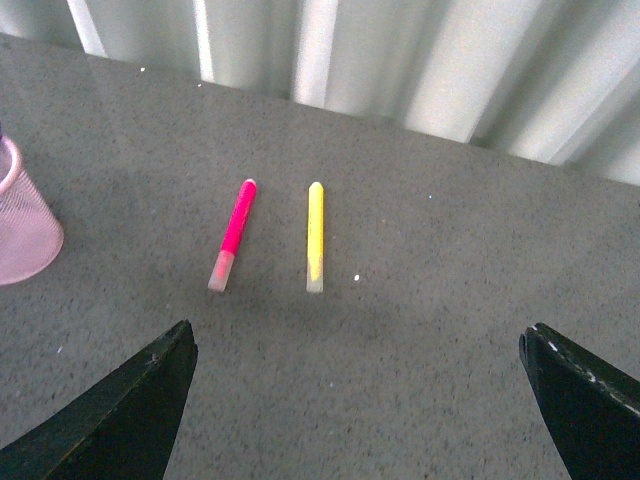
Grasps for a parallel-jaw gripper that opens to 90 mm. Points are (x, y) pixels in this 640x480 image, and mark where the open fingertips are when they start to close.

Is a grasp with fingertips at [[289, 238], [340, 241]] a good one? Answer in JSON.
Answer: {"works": true}

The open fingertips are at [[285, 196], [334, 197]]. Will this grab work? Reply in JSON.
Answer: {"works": false, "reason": "off_balance"}

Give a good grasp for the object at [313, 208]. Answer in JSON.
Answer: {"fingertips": [[298, 234], [332, 236]]}

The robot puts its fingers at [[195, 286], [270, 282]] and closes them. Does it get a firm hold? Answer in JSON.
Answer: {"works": false, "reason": "off_balance"}

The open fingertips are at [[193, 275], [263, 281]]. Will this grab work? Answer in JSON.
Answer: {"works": false, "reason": "off_balance"}

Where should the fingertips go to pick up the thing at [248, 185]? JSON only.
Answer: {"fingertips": [[217, 229], [254, 236]]}

